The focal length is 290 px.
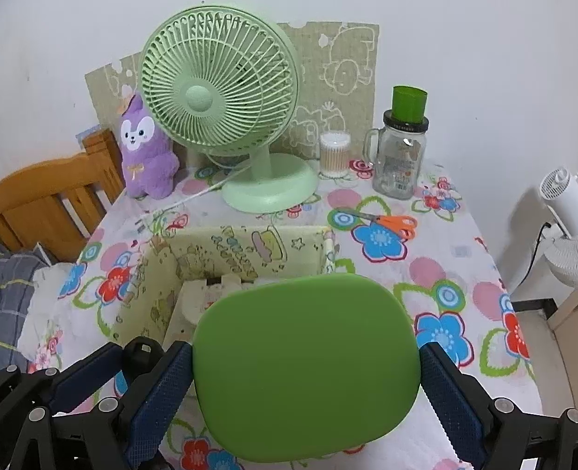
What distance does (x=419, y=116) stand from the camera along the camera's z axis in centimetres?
36.4

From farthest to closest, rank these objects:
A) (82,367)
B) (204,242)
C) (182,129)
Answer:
(182,129)
(204,242)
(82,367)

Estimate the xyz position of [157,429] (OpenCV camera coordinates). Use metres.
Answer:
(-0.044, 0.061, 0.070)

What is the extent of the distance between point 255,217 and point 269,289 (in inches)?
13.65

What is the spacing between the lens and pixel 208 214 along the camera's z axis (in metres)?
0.474

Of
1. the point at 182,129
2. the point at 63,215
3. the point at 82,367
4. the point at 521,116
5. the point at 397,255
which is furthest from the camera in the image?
the point at 63,215

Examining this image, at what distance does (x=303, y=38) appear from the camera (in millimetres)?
416

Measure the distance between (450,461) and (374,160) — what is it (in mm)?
461

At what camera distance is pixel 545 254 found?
48.2 cm

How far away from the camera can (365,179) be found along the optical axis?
20.14 inches

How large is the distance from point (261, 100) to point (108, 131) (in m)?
0.444

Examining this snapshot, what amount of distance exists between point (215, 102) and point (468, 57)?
466 mm

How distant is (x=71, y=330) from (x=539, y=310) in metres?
1.702

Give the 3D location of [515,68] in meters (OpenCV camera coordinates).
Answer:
(0.444, -0.360, 0.370)

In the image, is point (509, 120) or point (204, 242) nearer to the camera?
point (204, 242)

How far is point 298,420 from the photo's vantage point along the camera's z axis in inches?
3.50

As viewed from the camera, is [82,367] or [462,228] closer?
[82,367]

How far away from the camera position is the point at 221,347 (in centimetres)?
10.4

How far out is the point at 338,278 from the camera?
0.380 feet

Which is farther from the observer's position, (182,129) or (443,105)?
(443,105)

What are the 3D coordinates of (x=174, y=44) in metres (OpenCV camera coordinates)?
(-0.131, -0.217, 0.250)

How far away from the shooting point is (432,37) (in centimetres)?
37.8

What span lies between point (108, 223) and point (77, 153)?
0.276 meters
